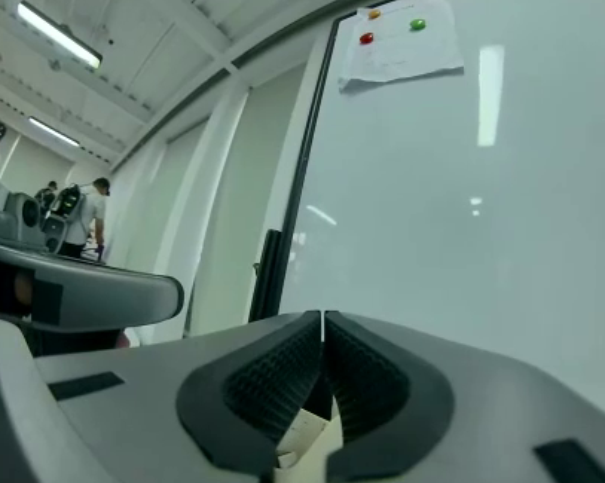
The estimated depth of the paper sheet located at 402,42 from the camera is 0.9ft.
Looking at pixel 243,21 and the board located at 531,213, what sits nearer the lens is the board located at 531,213.
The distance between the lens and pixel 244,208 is 4.3ft.
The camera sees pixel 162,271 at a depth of 4.4ft.
